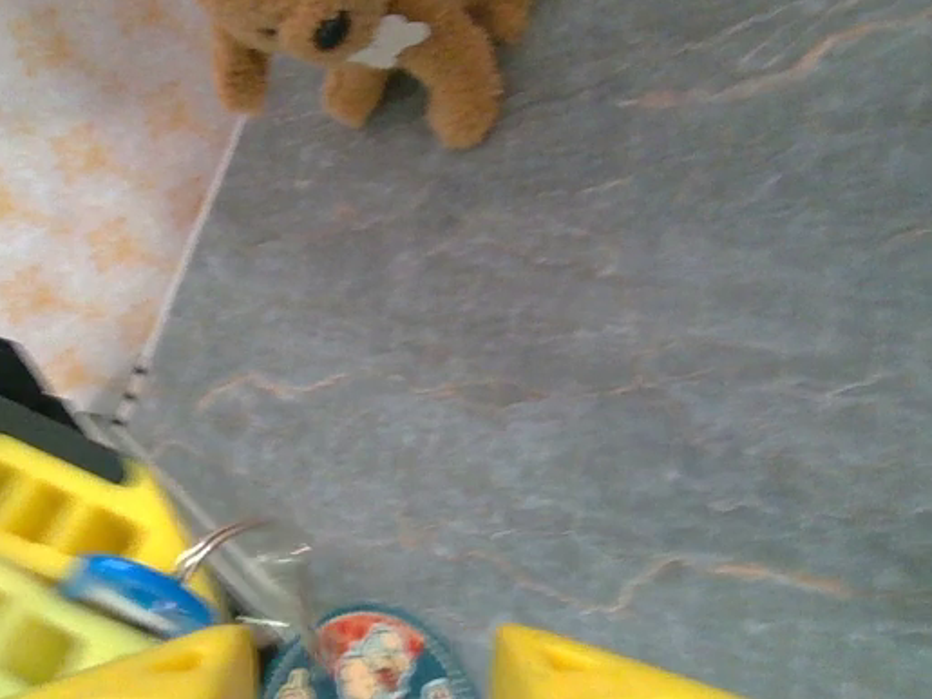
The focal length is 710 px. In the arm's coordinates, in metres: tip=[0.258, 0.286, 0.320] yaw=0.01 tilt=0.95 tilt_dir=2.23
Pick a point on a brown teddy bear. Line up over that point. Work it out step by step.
Brown teddy bear: pixel (368, 22)
Where the gripper would land: (803, 596)
Gap right in the image ≈ -0.140 m
Gap up in the image ≈ 0.294 m
Image right, in the arm's axes = (cos(yaw), sin(yaw)) = (cos(0.01), sin(0.01)) = (1.000, 0.010)
Image up, in the arm's axes = (-sin(yaw), cos(yaw)) = (-0.010, 1.000)
Move = gap right * image right + gap up * image up = -0.140 * (1.000, 0.010) + 0.294 * (-0.010, 1.000) = (-0.143, 0.293) m
Target = tip + move = (0.258, 0.286) + (-0.143, 0.293) = (0.115, 0.579) m
Length of the move = sqrt((-0.143)^2 + 0.293^2) = 0.326 m
Lined up before moving (within 0.02 m)? 0.326 >= 0.02, so no
